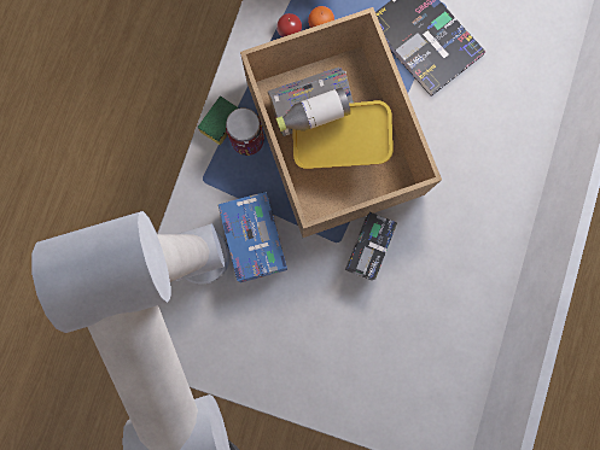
Question: Which object has the greater depth, the bottle seen at [315, 111] or the point at [184, 110]?
Answer: The point at [184, 110]

Question: Check whether the distance from the camera to the sponge seen at [216, 121] is below 9 feet. Reply YES or NO.
Answer: YES

Question: Which lies at a shorter distance from the camera: the point at [328, 155] or the point at [99, 205]?
Answer: The point at [328, 155]

Question: In terms of distance to the camera, which is greater: the point at [150, 420] or the tray seen at [348, 139]?
Answer: The tray seen at [348, 139]

Question: How far into the scene is the point at [258, 132], counting from the camera? [feet] No need to be exact. Don't use digits.
Answer: Four feet

